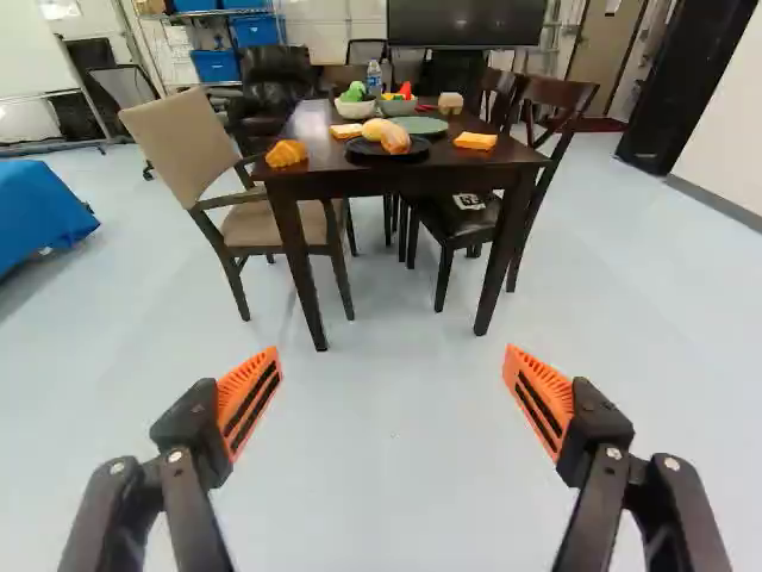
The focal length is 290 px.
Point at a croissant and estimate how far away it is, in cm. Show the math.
Location: (286, 154)
Endpoints: (264, 156), (305, 149)
Size in the image = sqrt((305 - 264)^2 + (156 - 149)^2) = 42 px
Real size ≈ 10.8 cm
Depth = focal length * real size / size in the image = 290 * 10.8 / 42 = 74.6 cm
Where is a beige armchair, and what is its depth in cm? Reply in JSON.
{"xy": [186, 136], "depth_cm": 92.5}
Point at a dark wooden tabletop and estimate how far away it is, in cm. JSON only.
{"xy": [358, 179], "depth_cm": 74.4}
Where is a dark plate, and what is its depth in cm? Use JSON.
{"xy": [411, 154], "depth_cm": 77.5}
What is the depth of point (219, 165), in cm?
107.5
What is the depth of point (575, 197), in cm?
238.9
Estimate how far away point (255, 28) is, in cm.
289.1
